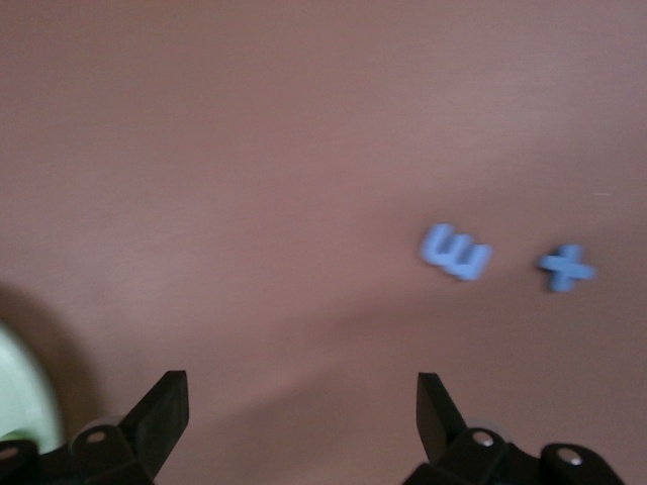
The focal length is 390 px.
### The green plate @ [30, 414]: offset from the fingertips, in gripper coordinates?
17.5 cm left; 5.0 cm down; 7.5 cm forward

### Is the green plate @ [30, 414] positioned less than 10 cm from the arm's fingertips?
No

